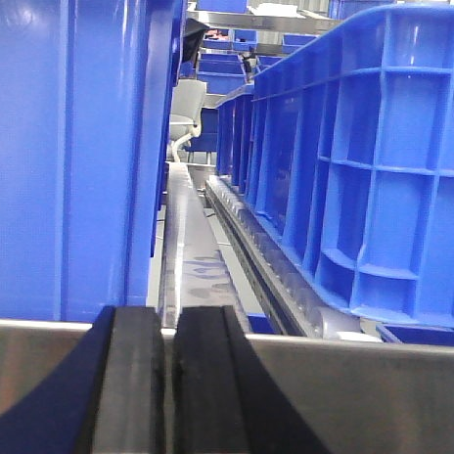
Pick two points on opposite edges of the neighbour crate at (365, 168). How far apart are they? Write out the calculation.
Physical span ≈ 16.1 cm
Opposite edges: (365, 11), (365, 316)
Span in the image = 316 − 11 = 305 px
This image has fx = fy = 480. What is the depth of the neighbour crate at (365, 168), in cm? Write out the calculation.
Distance = focal length × physical span ÷ span in the image = 480 × 16.1 ÷ 305 = 25.3 cm
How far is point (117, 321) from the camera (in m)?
0.102
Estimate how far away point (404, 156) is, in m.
0.250
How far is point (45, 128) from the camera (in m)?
0.208
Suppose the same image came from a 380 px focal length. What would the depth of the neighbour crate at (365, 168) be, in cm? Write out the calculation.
Distance = focal length × physical span ÷ span in the image = 380 × 16.1 ÷ 305 = 20.1 cm
